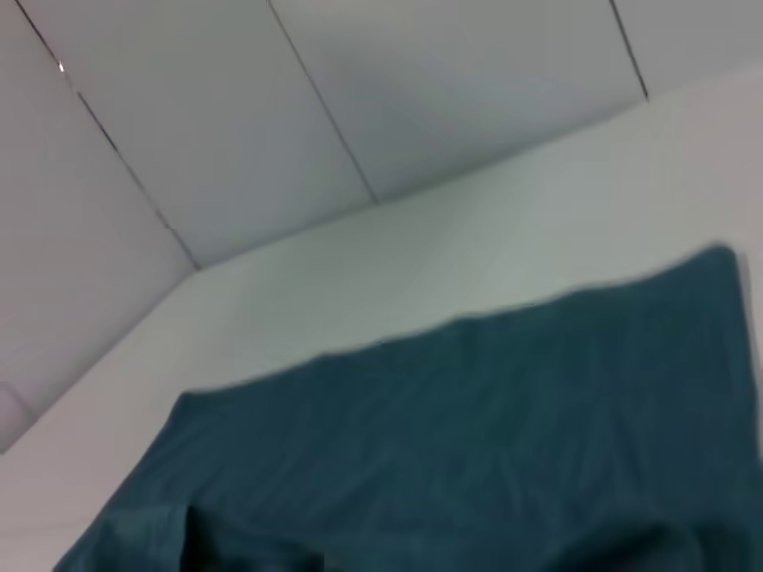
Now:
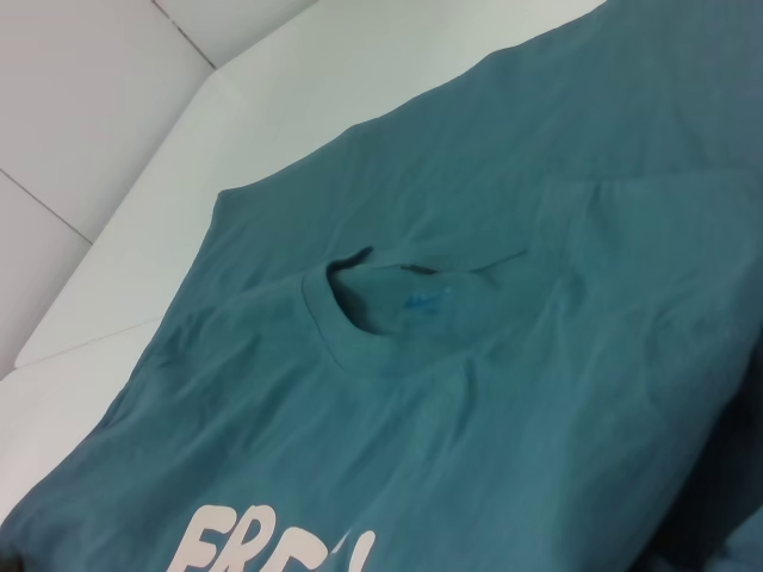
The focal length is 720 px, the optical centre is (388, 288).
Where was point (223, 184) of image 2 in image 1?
[185, 384]
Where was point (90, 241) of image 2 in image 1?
[36, 413]
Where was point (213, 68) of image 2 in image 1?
[197, 269]
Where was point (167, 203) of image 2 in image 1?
[124, 391]
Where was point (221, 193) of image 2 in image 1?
[183, 394]
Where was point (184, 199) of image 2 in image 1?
[142, 391]
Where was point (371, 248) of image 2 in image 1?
[321, 485]
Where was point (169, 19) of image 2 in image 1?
[168, 218]
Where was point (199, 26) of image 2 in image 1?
[195, 228]
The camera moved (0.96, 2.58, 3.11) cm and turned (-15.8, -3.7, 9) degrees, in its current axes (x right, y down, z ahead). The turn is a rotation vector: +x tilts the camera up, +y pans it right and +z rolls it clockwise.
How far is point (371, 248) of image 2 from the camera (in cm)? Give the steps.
Same point in image 1: (321, 485)
Lens distortion: small
Corrected for the turn = (321, 485) rotated by (15.8, 3.7, -9) degrees = (384, 286)
Shift in y = 286 − 248 = 38 px
Pixels from centre = 286 − 288 = -2 px
Depth = (focal length × move down − pixels from centre × move ahead) ÷ shift = (720 × 2.58 − (-2) × 3.11) ÷ 38 = (1857.6 − (-6.22)) ÷ 38 = 1863.82 ÷ 38 = 49.0 cm
